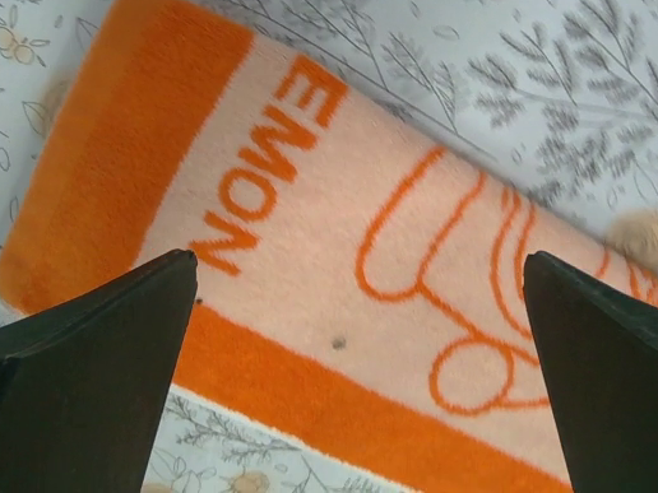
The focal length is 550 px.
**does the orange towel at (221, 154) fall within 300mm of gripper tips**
yes

